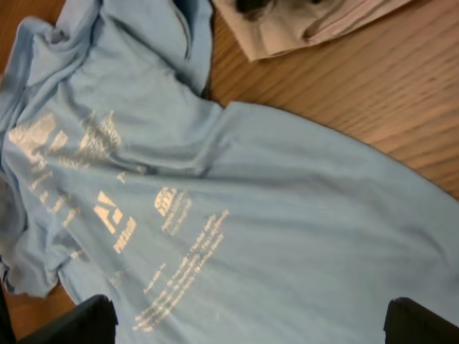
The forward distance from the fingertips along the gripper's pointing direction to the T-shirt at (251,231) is 188 mm.
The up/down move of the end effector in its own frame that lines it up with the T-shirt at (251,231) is 88 mm down.
